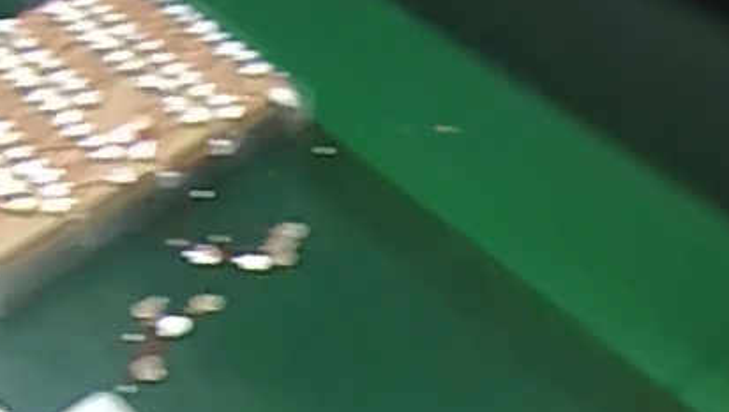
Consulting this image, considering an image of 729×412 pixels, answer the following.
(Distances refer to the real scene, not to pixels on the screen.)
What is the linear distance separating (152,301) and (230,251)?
5.1cm

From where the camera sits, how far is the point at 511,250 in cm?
78.8

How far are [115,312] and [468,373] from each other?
0.596ft

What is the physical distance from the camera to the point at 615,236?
0.77 meters

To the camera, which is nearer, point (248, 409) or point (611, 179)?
point (248, 409)

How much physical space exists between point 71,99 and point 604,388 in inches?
12.64

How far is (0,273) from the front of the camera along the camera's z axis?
49.9 cm

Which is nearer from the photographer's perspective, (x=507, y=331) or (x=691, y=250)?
(x=507, y=331)

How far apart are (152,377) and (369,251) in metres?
0.13

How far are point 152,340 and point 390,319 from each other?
0.397 ft

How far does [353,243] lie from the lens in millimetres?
550

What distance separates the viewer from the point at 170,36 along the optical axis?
61.4 cm

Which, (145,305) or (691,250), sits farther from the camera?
(691,250)

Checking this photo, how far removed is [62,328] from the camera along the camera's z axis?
49.4 cm

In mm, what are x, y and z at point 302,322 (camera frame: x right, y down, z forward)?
(-31, 58, 529)

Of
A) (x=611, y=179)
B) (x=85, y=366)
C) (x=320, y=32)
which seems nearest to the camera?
(x=85, y=366)

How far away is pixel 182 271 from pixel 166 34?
161 mm

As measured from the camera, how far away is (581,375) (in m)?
0.56

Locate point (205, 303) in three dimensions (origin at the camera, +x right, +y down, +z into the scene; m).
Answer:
(-0.078, 0.048, 0.518)

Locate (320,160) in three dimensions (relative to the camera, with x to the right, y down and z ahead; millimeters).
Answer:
(-24, -25, 571)

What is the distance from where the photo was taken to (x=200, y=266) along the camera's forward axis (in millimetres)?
535

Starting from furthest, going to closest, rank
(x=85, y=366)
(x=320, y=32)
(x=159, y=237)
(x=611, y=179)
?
(x=320, y=32) → (x=611, y=179) → (x=159, y=237) → (x=85, y=366)

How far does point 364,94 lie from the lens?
95.8cm
